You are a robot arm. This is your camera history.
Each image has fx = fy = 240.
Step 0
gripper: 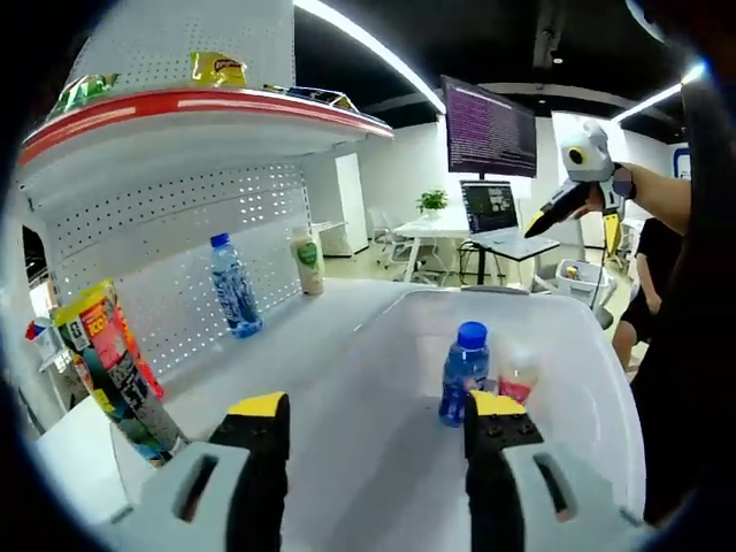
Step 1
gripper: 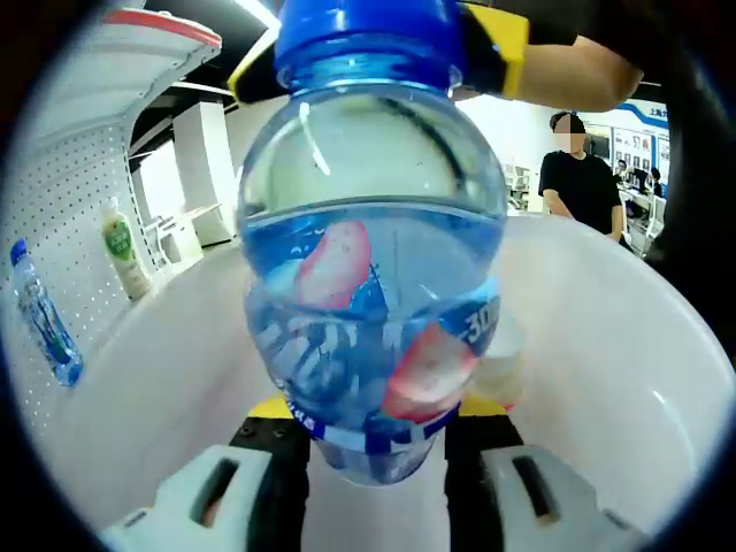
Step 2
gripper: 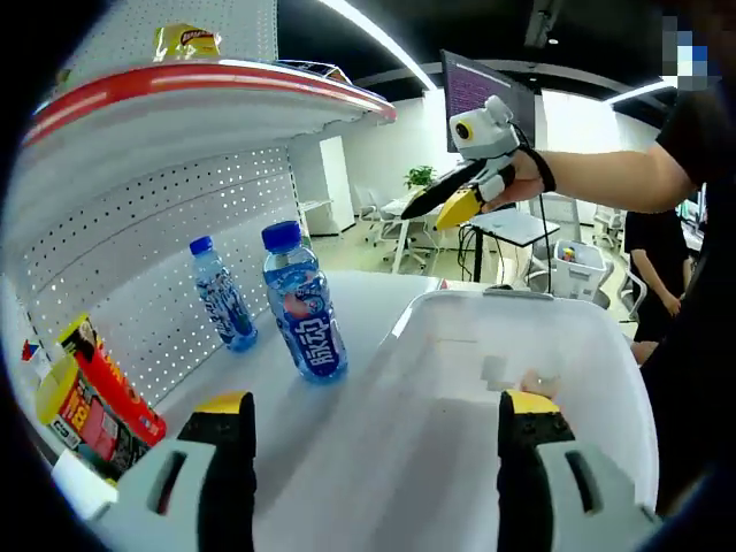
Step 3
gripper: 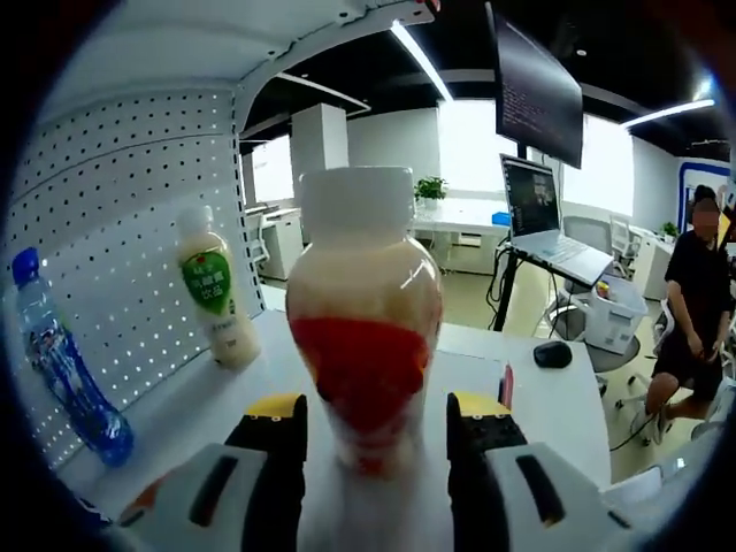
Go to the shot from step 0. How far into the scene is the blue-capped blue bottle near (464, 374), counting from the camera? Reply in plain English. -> Its depth is about 29.7 centimetres.
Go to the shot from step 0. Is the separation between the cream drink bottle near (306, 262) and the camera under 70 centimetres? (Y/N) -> Y
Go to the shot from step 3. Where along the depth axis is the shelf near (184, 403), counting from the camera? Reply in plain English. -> Somewhere near 16.9 centimetres.
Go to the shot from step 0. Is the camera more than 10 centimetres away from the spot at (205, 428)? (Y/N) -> Y
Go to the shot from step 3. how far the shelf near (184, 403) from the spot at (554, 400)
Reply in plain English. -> I get 54.1 centimetres.
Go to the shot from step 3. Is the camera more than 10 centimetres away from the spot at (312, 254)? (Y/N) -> N
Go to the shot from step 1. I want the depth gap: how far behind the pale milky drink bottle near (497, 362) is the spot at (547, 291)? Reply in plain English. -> 3.3 centimetres more distance.
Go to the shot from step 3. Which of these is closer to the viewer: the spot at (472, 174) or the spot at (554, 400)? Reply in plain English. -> The spot at (554, 400) is in front.
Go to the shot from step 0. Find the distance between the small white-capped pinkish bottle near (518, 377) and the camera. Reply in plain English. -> The depth is 27.5 centimetres.
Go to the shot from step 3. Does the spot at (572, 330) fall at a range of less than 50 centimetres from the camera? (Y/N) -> N
